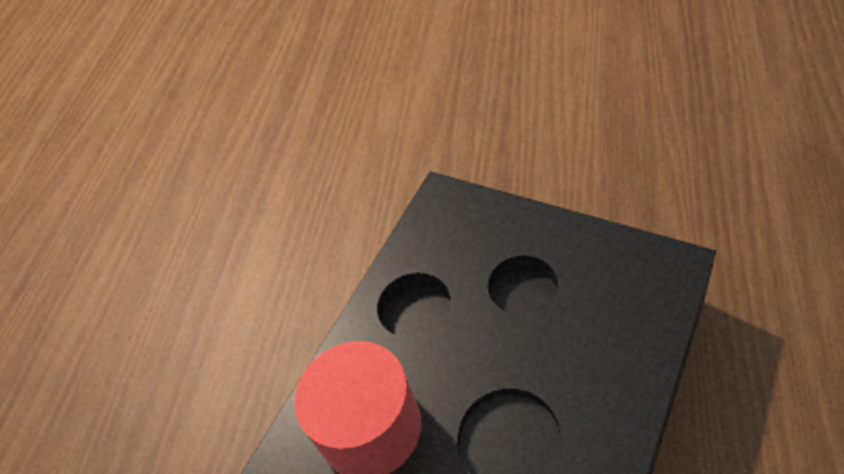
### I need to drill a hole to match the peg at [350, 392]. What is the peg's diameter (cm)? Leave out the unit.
4.3

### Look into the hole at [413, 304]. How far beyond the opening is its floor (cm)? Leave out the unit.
1.3

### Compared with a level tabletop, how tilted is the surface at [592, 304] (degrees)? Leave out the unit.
0

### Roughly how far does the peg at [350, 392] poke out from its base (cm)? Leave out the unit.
3.4

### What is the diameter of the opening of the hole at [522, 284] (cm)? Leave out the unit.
3.3

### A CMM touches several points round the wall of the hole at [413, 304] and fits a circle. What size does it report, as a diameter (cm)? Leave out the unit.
3.5

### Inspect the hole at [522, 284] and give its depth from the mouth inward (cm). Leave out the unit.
1.2

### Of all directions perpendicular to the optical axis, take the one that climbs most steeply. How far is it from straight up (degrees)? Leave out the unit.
52

